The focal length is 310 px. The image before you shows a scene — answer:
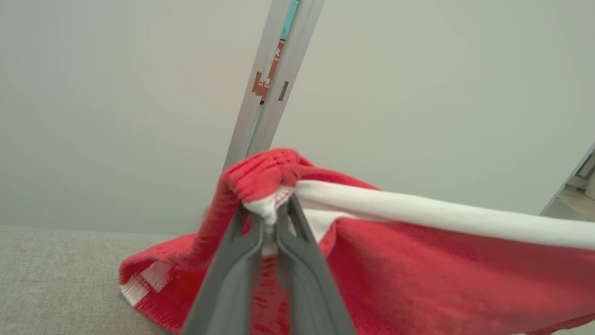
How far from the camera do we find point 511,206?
3.204 ft

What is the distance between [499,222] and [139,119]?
1.601ft

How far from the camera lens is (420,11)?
1.900 feet

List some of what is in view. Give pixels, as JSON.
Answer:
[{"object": "garment", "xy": [425, 267]}]

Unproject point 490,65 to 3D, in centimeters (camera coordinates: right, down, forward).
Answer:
(39.8, -21.2, 69.8)

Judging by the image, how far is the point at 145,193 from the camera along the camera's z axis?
1.751 feet

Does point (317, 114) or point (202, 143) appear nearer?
point (202, 143)

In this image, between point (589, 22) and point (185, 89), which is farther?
point (589, 22)

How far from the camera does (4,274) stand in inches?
7.19

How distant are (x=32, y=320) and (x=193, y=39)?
16.04 inches

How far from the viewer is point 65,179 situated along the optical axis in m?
0.467

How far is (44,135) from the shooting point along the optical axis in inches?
16.88

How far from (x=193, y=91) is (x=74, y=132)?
0.197 metres

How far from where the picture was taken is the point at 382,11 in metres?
0.552

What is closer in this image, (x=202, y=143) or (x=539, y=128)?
(x=202, y=143)

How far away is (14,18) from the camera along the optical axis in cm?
35.6

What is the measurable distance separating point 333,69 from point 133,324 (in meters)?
0.497

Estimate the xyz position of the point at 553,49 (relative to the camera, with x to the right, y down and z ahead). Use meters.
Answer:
(0.564, -0.260, 0.748)
